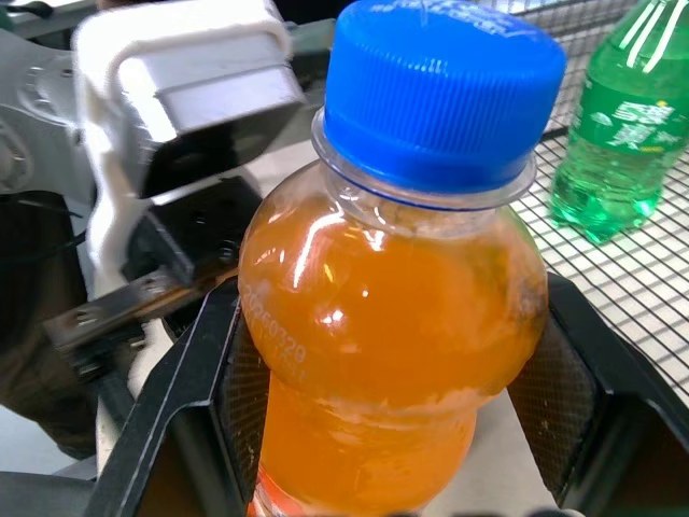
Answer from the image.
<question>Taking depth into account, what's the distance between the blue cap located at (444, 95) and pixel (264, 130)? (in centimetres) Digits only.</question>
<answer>7</answer>
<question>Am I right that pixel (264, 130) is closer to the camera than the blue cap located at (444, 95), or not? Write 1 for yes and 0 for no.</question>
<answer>0</answer>
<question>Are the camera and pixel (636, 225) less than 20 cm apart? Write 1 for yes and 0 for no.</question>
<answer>0</answer>
